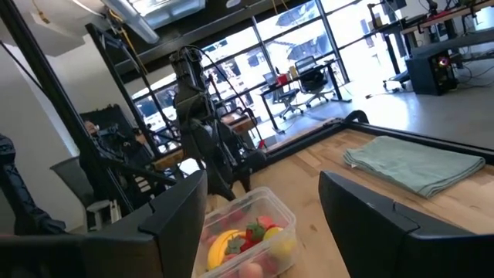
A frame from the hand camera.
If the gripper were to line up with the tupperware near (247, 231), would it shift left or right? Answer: Left, I think.
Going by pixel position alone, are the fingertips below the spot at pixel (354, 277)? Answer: No.
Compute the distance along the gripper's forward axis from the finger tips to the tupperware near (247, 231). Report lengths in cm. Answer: Close to 24.1cm.
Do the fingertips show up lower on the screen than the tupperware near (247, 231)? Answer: No.
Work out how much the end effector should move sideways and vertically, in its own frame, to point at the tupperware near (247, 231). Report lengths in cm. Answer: It's 1.0cm to the left and 23.3cm down.
